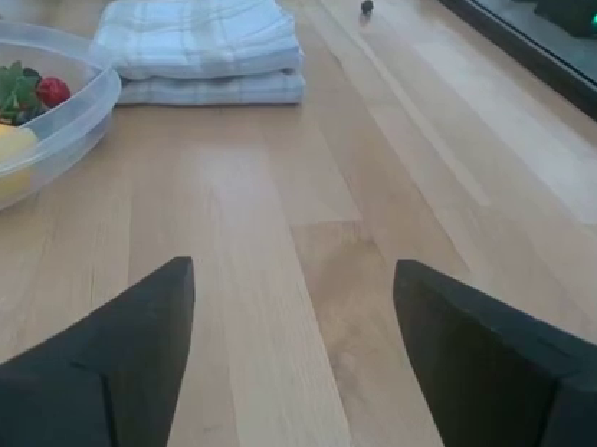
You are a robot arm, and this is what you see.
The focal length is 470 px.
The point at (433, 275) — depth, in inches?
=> 4.0 in.
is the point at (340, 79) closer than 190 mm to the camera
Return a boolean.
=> False
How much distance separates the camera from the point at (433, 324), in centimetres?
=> 9.2 cm.
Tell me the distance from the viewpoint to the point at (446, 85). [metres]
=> 0.437 m.
